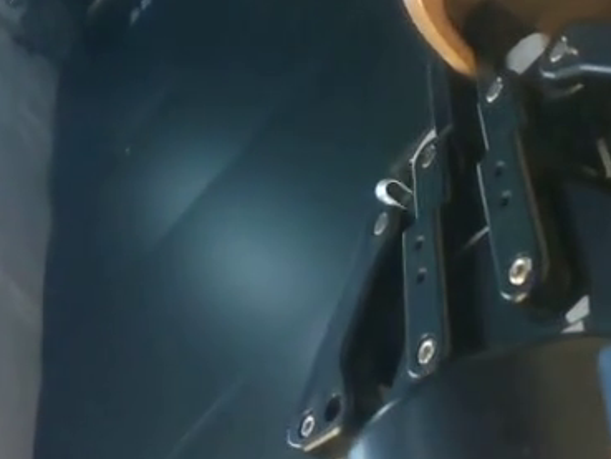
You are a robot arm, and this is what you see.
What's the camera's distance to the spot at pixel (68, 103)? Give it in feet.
13.0

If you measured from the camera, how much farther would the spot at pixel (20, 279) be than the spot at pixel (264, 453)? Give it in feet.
3.7

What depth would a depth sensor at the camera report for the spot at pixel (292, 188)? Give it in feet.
7.5

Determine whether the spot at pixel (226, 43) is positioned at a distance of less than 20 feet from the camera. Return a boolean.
True

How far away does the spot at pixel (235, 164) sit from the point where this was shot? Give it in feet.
8.4

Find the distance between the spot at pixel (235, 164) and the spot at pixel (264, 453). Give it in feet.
3.1

